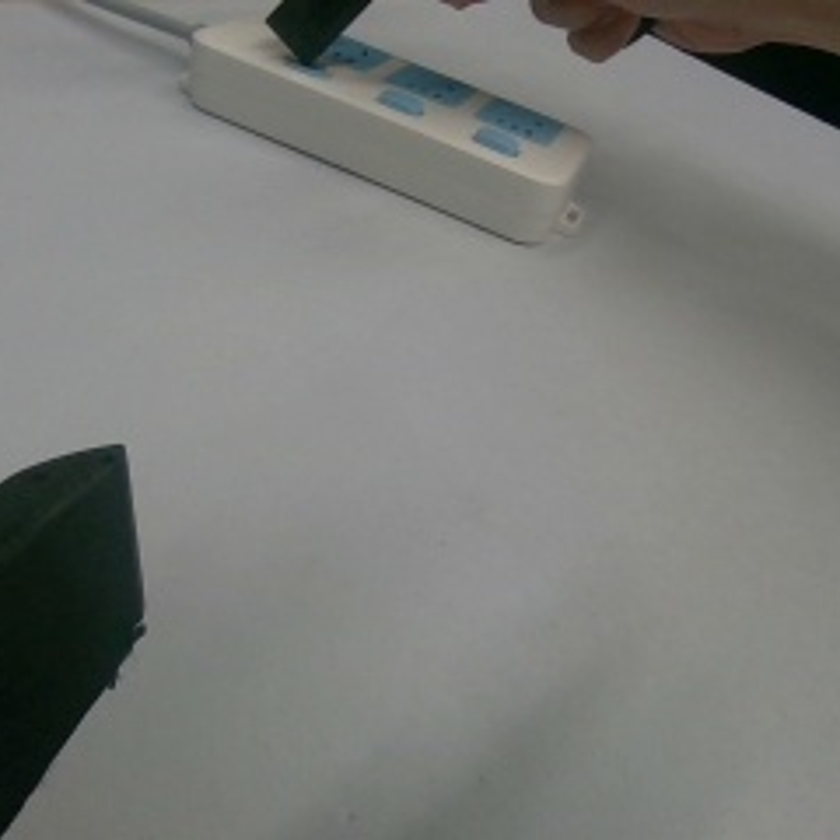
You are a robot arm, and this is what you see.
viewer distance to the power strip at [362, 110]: 0.297 meters.
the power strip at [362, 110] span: 0.166 meters.
